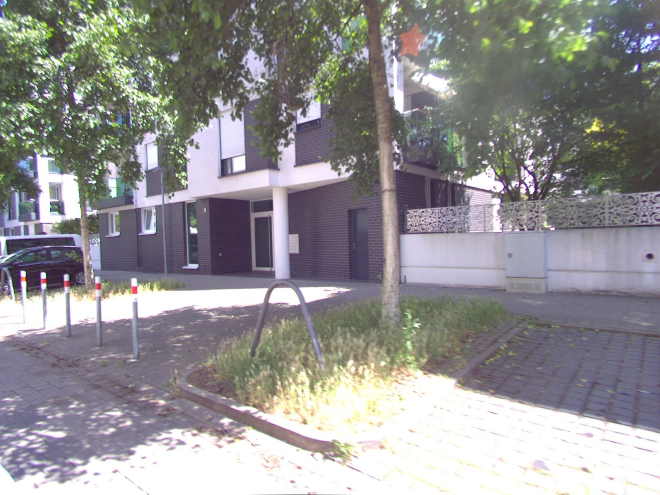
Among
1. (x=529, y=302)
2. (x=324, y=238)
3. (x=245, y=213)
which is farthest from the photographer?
(x=245, y=213)

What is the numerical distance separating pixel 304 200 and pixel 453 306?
361 inches

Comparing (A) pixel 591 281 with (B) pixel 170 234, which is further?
(B) pixel 170 234

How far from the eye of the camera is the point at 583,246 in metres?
8.74

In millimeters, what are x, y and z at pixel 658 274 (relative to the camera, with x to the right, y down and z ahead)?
(6069, 480, 8055)

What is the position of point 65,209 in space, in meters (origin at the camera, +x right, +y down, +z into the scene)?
(-18.94, -2.63, 28.30)

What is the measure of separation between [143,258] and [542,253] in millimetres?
16839

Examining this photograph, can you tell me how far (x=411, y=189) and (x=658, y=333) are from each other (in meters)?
7.08

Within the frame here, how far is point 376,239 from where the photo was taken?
1153 centimetres

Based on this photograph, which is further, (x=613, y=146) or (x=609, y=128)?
(x=613, y=146)

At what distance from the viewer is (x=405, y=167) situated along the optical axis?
691cm

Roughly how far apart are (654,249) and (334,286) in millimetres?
6683

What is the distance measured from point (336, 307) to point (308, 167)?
19.7 feet

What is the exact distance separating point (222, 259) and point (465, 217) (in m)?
9.91

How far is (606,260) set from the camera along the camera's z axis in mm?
8502

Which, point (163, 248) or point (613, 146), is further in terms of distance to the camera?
point (163, 248)

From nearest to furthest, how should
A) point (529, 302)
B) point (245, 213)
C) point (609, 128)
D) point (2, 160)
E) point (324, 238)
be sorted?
point (529, 302) < point (609, 128) < point (2, 160) < point (324, 238) < point (245, 213)

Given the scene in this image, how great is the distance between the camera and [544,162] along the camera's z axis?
1381 cm

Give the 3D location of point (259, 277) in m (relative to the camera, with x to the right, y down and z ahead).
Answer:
(-2.51, 1.03, 14.50)

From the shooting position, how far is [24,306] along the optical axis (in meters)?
9.19

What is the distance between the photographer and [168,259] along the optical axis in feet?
58.2

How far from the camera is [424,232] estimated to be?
10.8m

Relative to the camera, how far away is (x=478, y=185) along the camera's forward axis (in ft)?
53.5
